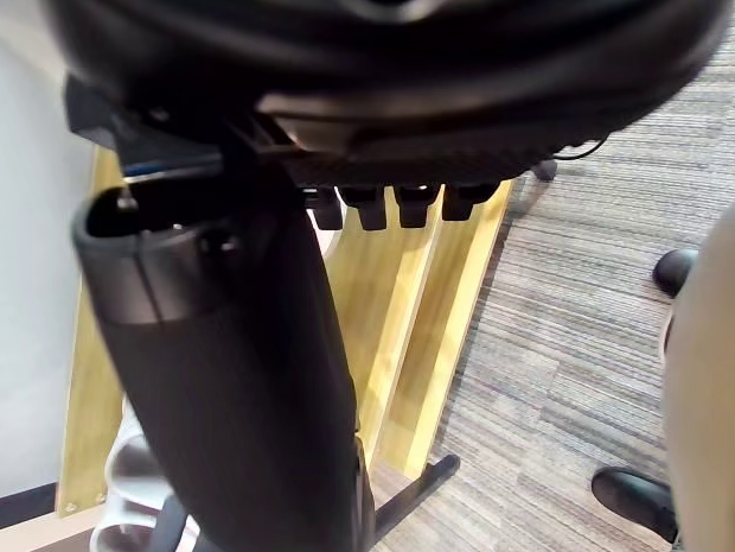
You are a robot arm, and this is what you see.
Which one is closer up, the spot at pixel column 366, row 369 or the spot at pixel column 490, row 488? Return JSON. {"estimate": "spot at pixel column 366, row 369"}
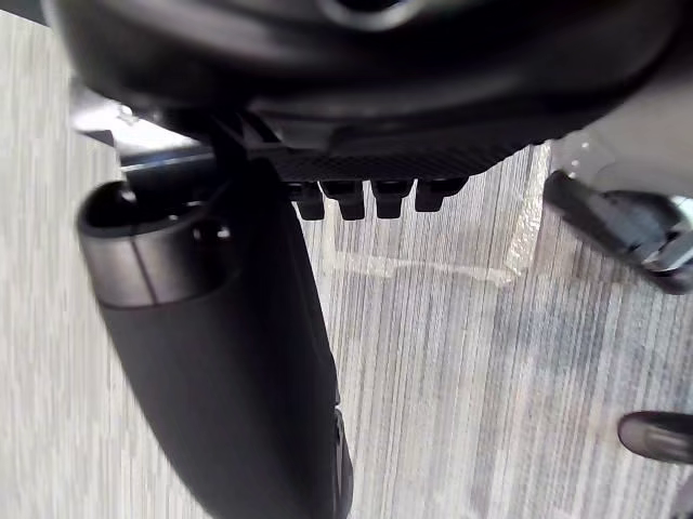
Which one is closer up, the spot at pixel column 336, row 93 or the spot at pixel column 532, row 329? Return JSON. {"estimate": "spot at pixel column 336, row 93"}
